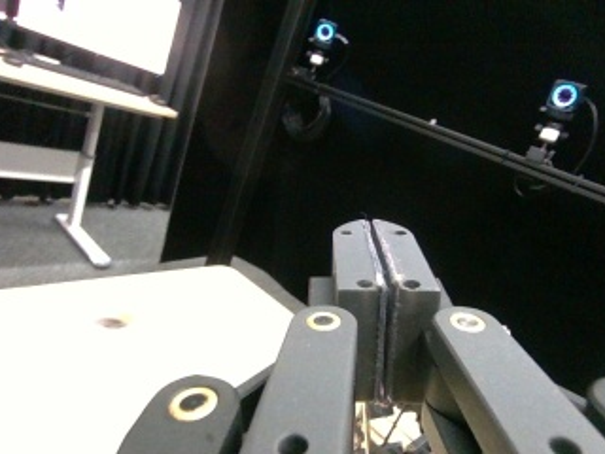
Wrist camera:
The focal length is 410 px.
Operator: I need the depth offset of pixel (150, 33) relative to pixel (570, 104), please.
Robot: Roughly 0.90 meters.
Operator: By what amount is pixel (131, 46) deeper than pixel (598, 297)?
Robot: Roughly 0.86 meters.
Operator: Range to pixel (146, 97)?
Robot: Roughly 1.83 meters.
